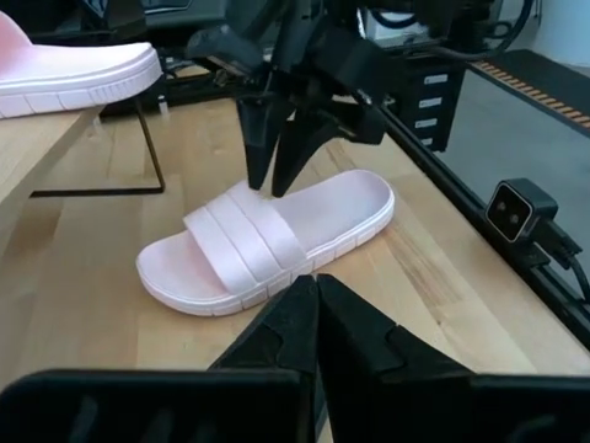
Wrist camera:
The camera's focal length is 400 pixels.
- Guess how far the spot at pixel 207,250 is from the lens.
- Around 32.5 centimetres.
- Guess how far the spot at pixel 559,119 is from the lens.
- Around 211.5 centimetres.
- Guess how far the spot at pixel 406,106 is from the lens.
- Around 76.0 centimetres.
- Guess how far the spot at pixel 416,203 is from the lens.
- Around 43.9 centimetres.
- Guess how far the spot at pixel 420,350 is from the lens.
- Around 6.6 centimetres.
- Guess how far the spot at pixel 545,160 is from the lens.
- Around 182.8 centimetres.
